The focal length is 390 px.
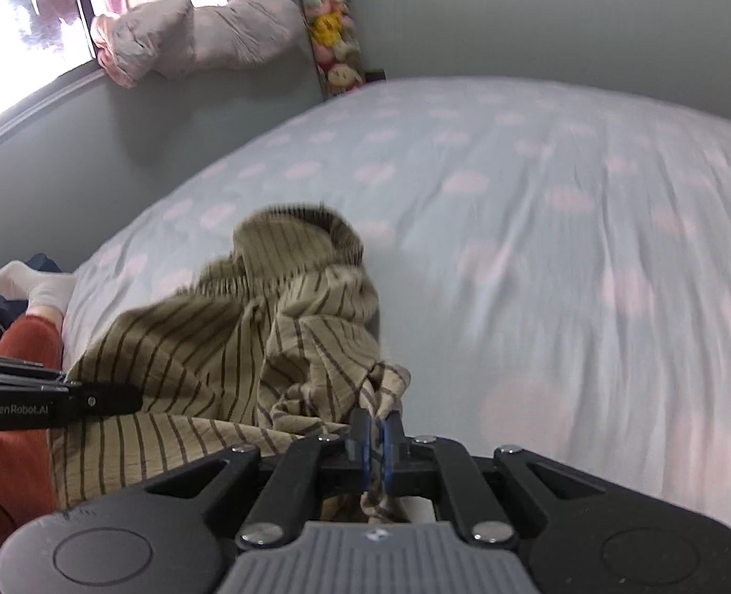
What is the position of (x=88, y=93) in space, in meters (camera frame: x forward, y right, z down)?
(1.129, -1.108, -0.833)

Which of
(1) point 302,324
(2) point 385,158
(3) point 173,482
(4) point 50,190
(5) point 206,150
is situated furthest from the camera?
(5) point 206,150

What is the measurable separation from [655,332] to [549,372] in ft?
0.388

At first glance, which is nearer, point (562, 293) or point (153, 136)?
point (562, 293)

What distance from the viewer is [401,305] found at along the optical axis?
37.5 cm

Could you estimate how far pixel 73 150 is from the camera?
1.155 m

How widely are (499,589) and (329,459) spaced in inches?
2.25

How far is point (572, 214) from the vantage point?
17.31 inches

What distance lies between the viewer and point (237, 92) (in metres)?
1.730

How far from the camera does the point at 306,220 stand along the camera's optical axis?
424 millimetres

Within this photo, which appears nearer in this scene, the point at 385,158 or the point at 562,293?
the point at 562,293

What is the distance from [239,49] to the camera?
5.077 feet

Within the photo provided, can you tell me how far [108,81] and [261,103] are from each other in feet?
2.837

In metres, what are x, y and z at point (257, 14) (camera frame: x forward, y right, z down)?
(1.572, -0.555, -1.440)

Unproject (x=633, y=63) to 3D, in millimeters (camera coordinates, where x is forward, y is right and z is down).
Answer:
(1321, 1266, -1159)

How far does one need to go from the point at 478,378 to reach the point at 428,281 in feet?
0.420

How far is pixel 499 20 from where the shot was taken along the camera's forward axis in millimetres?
1581

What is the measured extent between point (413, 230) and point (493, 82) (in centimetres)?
92.8

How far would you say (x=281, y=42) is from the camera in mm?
1710

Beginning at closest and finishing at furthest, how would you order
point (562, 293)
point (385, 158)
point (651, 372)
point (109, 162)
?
1. point (651, 372)
2. point (562, 293)
3. point (385, 158)
4. point (109, 162)

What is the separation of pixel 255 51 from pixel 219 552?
2090 mm

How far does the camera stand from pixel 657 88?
1316mm

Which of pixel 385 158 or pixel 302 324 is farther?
pixel 385 158
